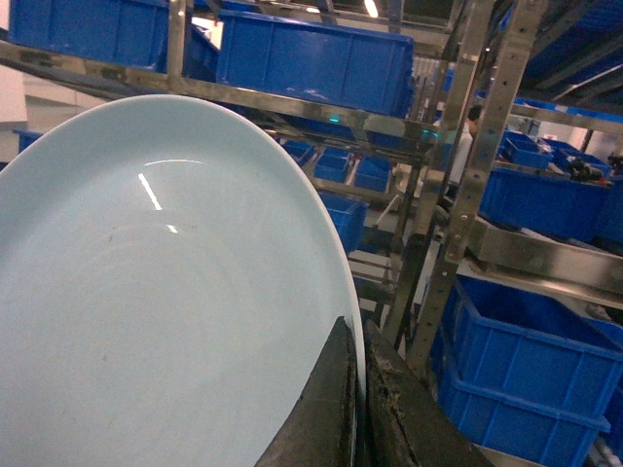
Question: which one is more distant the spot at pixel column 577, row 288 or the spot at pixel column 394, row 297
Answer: the spot at pixel column 394, row 297

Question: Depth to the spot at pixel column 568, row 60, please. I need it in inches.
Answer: approximately 45.3 in

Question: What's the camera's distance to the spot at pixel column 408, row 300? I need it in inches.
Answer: approximately 39.4 in

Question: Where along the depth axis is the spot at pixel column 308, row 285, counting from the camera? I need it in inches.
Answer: approximately 4.2 in

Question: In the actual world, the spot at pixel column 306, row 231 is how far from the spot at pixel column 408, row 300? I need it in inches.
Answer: approximately 36.9 in

